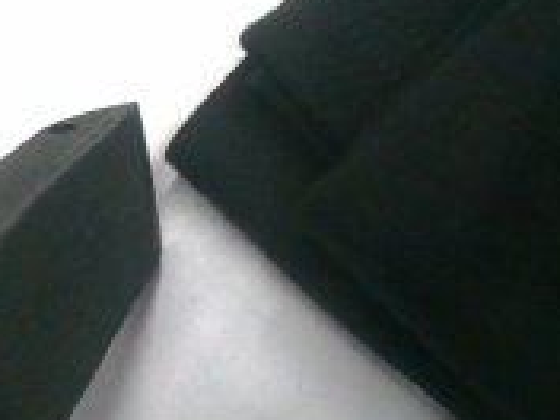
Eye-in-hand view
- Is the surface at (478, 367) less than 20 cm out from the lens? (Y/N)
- Y.
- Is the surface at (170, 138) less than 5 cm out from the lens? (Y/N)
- N.
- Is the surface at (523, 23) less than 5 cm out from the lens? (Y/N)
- N.
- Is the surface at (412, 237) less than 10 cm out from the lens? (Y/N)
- Y.
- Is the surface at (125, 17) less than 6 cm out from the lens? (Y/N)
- N.
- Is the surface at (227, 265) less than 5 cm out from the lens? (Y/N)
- N.
